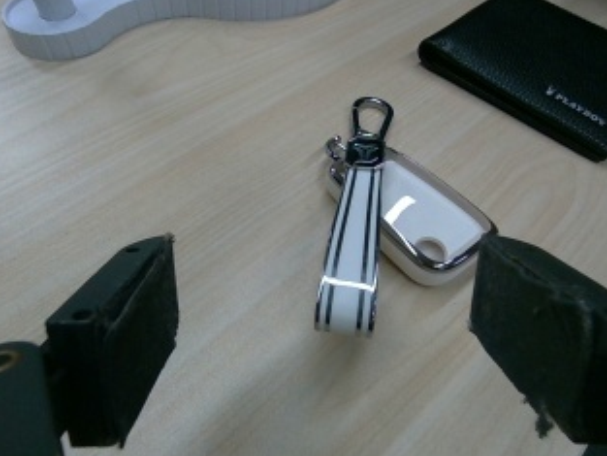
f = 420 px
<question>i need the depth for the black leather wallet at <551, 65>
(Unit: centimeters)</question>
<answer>approximately 24.2 cm</answer>
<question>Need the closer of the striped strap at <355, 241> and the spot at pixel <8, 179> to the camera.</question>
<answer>the striped strap at <355, 241></answer>
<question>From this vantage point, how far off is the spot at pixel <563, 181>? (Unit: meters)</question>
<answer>approximately 0.208 m</answer>
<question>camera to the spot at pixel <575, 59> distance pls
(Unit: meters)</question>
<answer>approximately 0.247 m</answer>
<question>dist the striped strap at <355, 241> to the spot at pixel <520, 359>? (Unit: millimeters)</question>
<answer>approximately 66 mm</answer>
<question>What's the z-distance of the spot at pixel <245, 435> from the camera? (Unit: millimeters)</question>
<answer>approximately 129 mm</answer>
